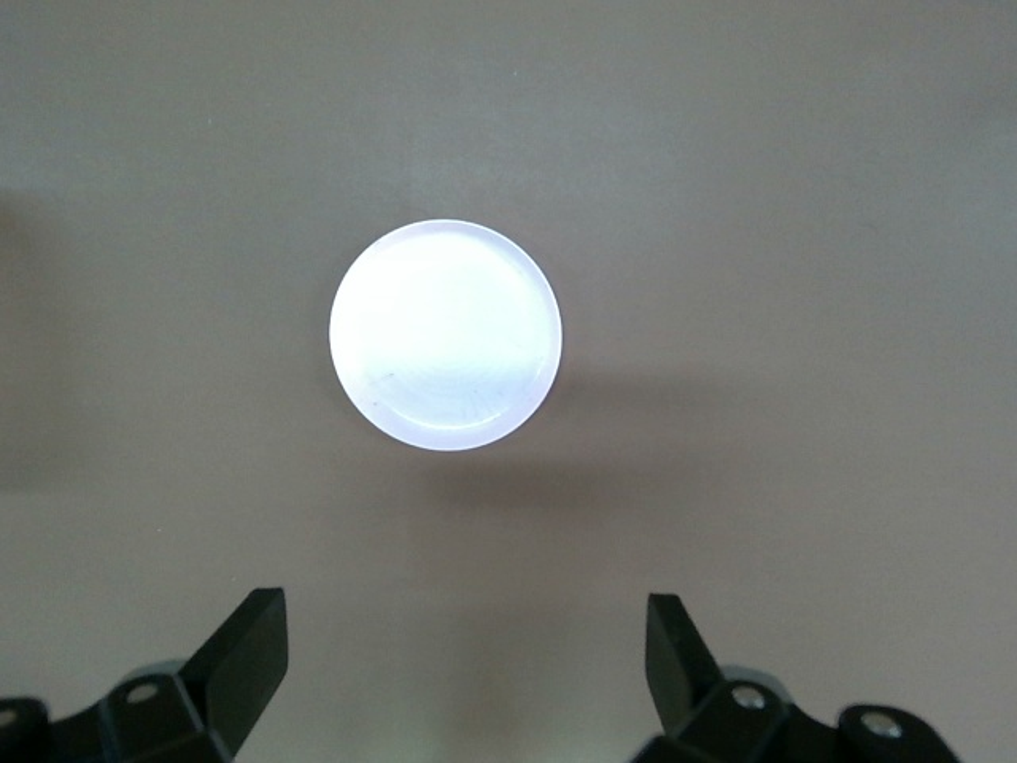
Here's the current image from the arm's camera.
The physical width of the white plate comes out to 19 centimetres.
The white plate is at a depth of 50 centimetres.
